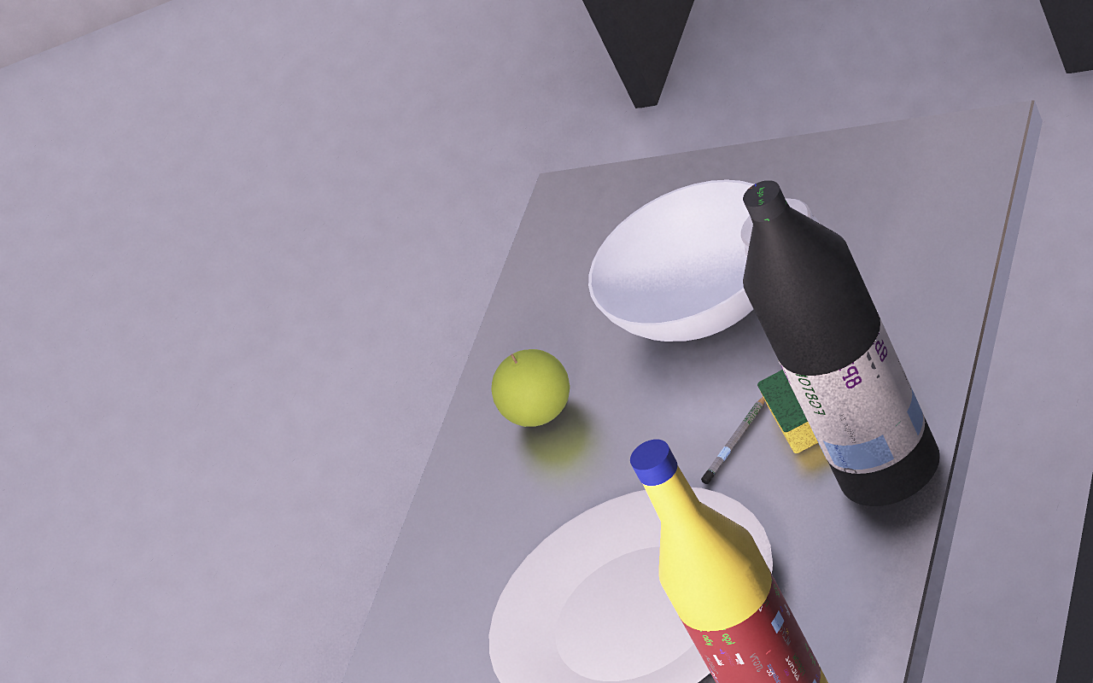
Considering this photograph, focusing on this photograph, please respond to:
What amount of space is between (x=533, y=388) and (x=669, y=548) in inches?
19.69

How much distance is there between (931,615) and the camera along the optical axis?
2.242 m

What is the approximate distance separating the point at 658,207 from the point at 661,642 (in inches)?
19.93

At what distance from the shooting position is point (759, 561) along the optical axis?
2.079 m

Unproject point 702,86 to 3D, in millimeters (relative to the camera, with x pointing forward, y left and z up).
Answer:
(3959, -219, 357)

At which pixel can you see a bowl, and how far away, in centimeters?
[676, 265], 265.2 centimeters

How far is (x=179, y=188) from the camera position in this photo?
4.322 meters

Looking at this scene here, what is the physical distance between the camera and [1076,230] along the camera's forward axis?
3420 mm

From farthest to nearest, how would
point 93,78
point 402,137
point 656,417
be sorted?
point 93,78 > point 402,137 > point 656,417

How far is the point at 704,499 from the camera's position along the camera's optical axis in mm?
2390

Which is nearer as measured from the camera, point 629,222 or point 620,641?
point 620,641

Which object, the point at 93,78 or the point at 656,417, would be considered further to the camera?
the point at 93,78

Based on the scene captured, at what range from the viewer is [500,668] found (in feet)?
7.672

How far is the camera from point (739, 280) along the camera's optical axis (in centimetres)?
260.9

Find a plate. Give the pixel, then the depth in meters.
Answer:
[602, 601], 2.371 meters

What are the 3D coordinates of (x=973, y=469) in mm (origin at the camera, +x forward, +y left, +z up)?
(3194, -483, -145)

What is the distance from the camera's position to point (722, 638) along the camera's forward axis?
2086 mm

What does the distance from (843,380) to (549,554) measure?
13.12 inches

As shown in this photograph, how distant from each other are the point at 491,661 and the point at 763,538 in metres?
0.249
